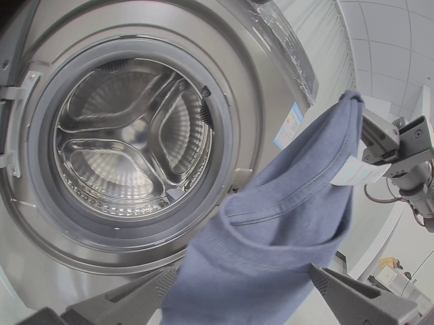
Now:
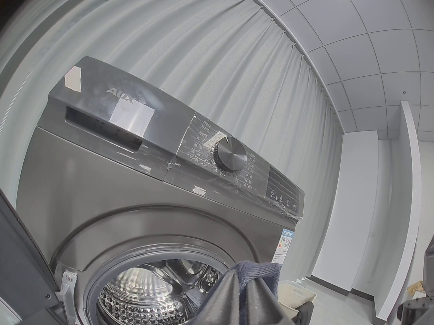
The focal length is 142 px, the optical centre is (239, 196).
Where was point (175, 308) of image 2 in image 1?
[152, 207]
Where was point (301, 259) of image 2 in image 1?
hidden
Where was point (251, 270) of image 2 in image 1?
moved
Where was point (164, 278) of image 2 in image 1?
[144, 168]
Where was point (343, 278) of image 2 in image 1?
hidden
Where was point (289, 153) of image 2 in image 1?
hidden
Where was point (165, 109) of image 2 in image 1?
out of view
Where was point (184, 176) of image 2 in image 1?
out of view
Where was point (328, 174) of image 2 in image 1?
hidden
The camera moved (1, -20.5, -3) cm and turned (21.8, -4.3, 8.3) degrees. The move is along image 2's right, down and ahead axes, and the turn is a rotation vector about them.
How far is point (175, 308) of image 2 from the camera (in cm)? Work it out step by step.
Match in image 1: (152, 207)
Lens distortion: too large to triangulate
Depth by eye ≈ 44.2 cm
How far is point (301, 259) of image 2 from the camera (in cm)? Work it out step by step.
Match in image 1: hidden, so can't triangulate
Depth by eye ≈ 175.0 cm
